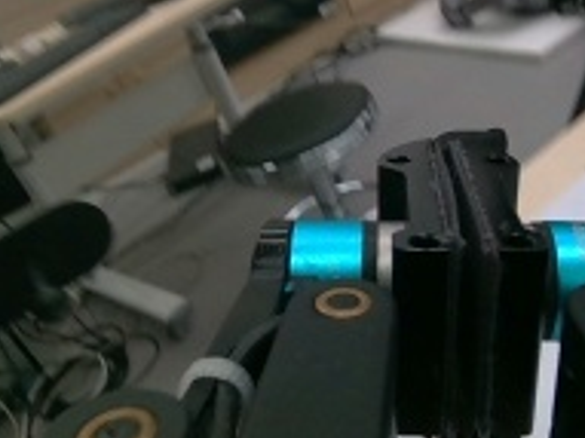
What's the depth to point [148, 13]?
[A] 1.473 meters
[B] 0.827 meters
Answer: [A]
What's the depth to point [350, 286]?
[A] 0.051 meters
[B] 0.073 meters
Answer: [B]
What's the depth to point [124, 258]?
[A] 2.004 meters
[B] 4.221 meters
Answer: [A]
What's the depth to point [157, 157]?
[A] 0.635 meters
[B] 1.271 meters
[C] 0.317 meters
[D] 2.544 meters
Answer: [D]
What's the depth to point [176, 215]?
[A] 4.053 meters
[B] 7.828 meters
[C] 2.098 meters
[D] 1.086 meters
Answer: [C]
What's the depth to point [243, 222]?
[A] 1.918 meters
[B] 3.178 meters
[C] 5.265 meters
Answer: [A]
